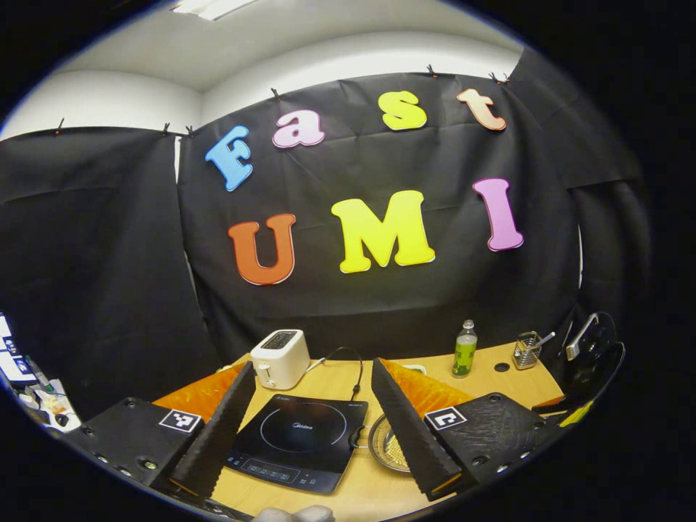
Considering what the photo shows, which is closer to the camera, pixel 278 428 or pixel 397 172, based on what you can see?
pixel 278 428

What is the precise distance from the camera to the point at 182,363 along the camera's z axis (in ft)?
2.509

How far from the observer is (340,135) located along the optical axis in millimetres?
780

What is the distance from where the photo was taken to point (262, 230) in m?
0.892

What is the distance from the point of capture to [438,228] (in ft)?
2.539

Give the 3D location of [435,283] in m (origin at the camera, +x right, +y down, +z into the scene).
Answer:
(0.317, 0.091, 0.793)

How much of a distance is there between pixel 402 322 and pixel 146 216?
3.942ft

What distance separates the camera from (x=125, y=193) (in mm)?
620

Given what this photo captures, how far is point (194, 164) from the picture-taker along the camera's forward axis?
922 millimetres

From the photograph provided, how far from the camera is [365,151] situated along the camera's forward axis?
0.777 meters

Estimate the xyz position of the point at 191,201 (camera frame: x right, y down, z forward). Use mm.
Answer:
(-760, -339, 917)

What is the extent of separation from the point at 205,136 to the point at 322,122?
26.58 inches

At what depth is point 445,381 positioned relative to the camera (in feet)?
1.796

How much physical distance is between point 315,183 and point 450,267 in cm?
61.3

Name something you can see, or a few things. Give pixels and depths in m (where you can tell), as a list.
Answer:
- pot (388, 449)
- cooktop (297, 438): 0.346 m

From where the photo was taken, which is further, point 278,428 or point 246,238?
point 246,238

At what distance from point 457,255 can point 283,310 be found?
703 millimetres
